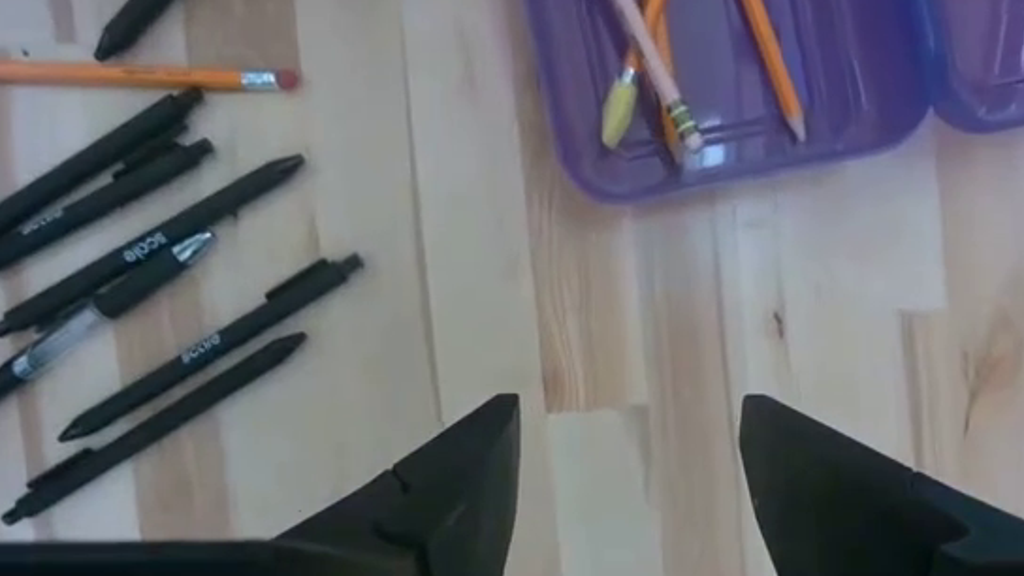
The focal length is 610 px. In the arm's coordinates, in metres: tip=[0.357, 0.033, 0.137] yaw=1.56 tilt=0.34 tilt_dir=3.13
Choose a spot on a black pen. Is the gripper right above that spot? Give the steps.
Black pen: pixel (89, 462)
Where the gripper would land: (598, 347)
Error right in the picture ~ -0.212 m
Error up in the picture ~ -0.047 m
Picture right, in the arm's axes = (cos(yaw), sin(yaw)) = (cos(1.56), sin(1.56)) = (0.011, 1.000)
Picture up, in the arm's axes = (-sin(yaw), cos(yaw)) = (-1.000, 0.011)
Move = error right * picture right + error up * picture up = -0.212 * (0.011, 1.000) + (-0.047) * (-1.000, 0.011) = (0.045, -0.213) m
Goal = tip + move = (0.357, 0.033) + (0.045, -0.213) = (0.402, -0.180) m
Distance to move = sqrt(0.045**2 + (-0.213)**2) = 0.218 m
Lined up (within 0.02 m)? 0.218 >= 0.02, so no
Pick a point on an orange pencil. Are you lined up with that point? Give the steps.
Orange pencil: pixel (89, 74)
Where the gripper would land: (598, 347)
Error right in the picture ~ -0.208 m
Error up in the picture ~ 0.113 m
Picture right, in the arm's axes = (cos(yaw), sin(yaw)) = (cos(1.56), sin(1.56)) = (0.011, 1.000)
Picture up, in the arm's axes = (-sin(yaw), cos(yaw)) = (-1.000, 0.011)
Move = error right * picture right + error up * picture up = -0.208 * (0.011, 1.000) + 0.113 * (-1.000, 0.011) = (-0.115, -0.207) m
Goal = tip + move = (0.357, 0.033) + (-0.115, -0.207) = (0.242, -0.174) m
Distance to move = sqrt((-0.115)**2 + (-0.207)**2) = 0.237 m
Lined up (within 0.02 m)? 0.237 >= 0.02, so no
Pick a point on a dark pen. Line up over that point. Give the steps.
Dark pen: pixel (322, 277)
Where the gripper would land: (598, 347)
Error right in the picture ~ -0.113 m
Error up in the picture ~ 0.030 m
Picture right, in the arm's axes = (cos(yaw), sin(yaw)) = (cos(1.56), sin(1.56)) = (0.011, 1.000)
Picture up, in the arm's axes = (-sin(yaw), cos(yaw)) = (-1.000, 0.011)
Move = error right * picture right + error up * picture up = -0.113 * (0.011, 1.000) + 0.030 * (-1.000, 0.011) = (-0.031, -0.113) m
Goal = tip + move = (0.357, 0.033) + (-0.031, -0.113) = (0.326, -0.080) m
Distance to move = sqrt((-0.031)**2 + (-0.113)**2) = 0.117 m
Already lined up (within 0.02 m)? 0.117 >= 0.02, so no
